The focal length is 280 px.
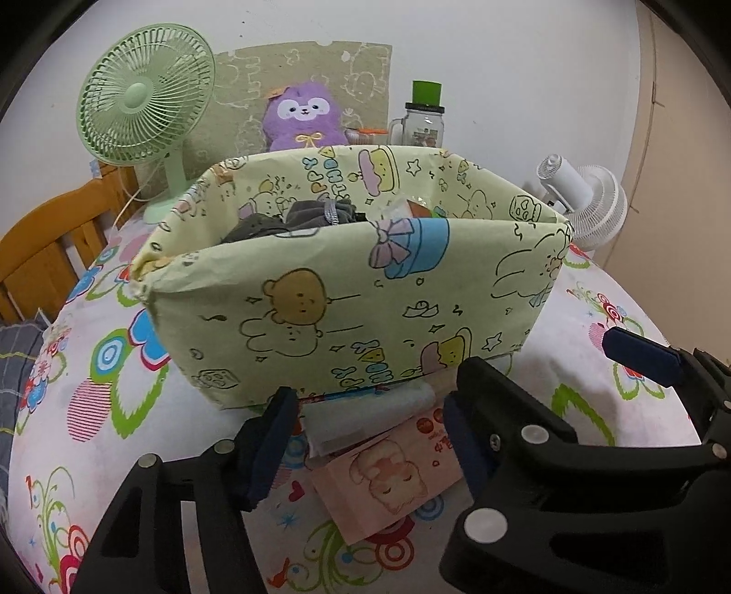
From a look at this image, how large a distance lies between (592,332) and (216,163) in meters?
0.663

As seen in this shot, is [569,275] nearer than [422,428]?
No

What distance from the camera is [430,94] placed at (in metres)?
0.363

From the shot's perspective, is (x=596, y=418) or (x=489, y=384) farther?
(x=596, y=418)

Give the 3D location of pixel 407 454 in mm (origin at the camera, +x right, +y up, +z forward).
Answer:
(18, -63, 119)

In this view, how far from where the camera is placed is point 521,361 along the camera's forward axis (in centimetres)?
17.1

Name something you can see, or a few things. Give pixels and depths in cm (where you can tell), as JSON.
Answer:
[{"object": "green fan", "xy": [146, 101]}, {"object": "clear packet", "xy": [366, 411]}, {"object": "pale green cartoon-print fabric basket", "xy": [343, 297], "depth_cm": 9.3}, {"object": "purple plush", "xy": [304, 119], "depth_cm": 36.9}, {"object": "pink tissue pack", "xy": [393, 480], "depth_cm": 11.0}]

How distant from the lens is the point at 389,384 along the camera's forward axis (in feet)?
0.496

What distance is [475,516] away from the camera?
3.7 cm

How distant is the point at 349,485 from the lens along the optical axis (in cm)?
10.9

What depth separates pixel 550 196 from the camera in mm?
594

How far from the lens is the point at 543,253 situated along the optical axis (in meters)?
0.108

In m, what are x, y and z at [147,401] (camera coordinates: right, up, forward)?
(-0.144, -0.054, 0.135)

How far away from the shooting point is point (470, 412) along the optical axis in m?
0.077

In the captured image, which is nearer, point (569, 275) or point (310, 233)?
point (310, 233)

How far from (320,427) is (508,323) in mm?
112

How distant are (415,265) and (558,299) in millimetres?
205

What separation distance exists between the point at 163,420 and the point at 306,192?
0.191 m
